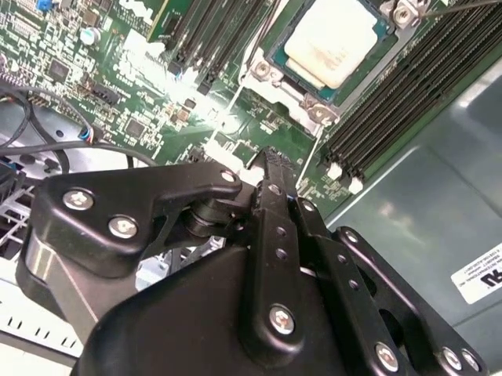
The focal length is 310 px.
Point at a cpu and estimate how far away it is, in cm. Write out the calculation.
Location: (332, 39)
Edge pixels: (304, 16), (361, 61)
Size in pixels = √((361 - 304)² + (61 - 16)²) = 73 px
True size ≈ 4.3 cm
Depth = focal length × true size / size in pixels = 310 × 4.3 / 73 = 18.3 cm
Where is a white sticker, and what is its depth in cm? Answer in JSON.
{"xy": [481, 276], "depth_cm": 13.5}
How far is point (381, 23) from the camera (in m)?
0.175
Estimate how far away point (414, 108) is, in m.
0.205
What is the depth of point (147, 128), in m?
0.221
